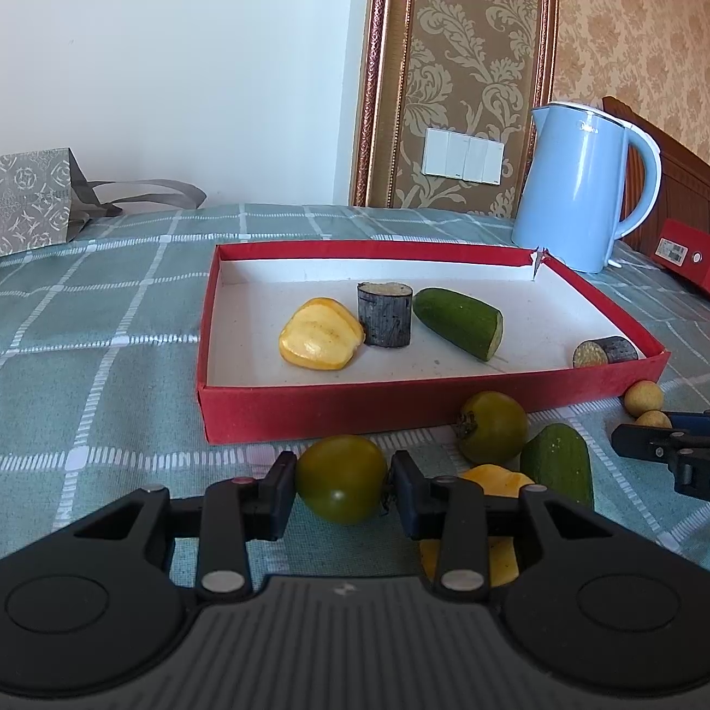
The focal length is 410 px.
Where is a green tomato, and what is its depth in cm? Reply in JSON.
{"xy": [343, 478], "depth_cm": 13.4}
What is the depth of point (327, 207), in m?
0.598
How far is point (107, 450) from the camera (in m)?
0.167
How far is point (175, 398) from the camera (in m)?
0.206
